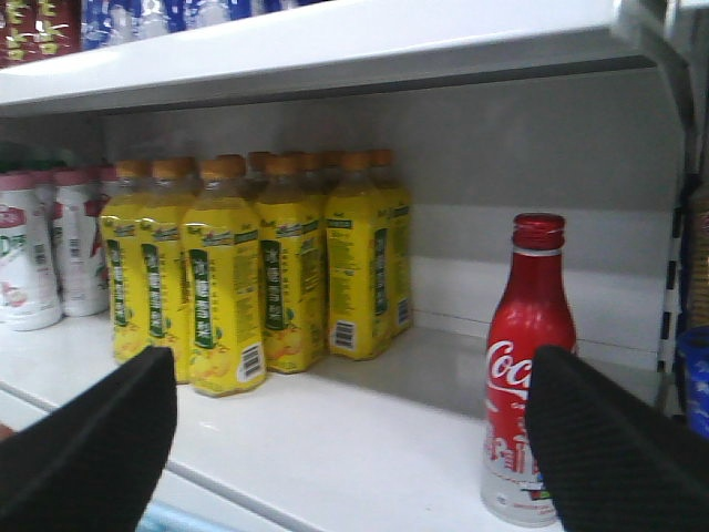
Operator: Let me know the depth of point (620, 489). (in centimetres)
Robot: Approximately 8.4 cm.
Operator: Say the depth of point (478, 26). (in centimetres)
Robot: Point (478, 26) sits about 23.5 cm away.
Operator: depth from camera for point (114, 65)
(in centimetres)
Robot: Looks like 38.4 cm.
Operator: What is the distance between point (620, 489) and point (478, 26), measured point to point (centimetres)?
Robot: My estimate is 20.0 cm.
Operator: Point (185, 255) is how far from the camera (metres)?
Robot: About 0.523 m.
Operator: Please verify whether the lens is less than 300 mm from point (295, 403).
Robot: nope
